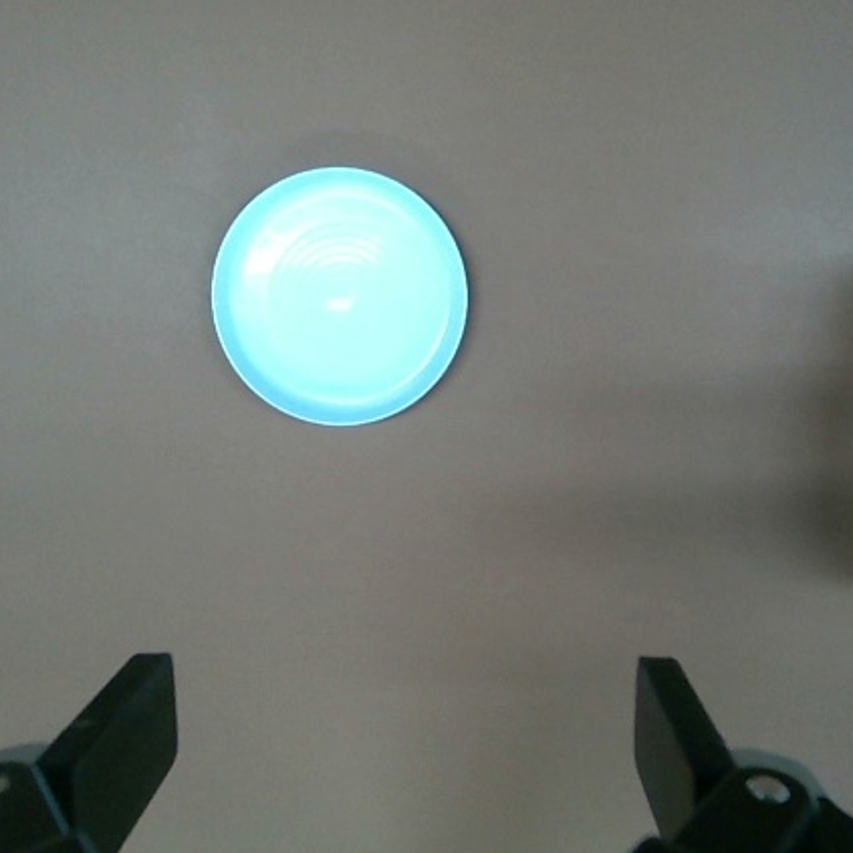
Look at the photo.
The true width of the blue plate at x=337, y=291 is 185mm.
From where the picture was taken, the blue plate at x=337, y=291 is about 576mm away.
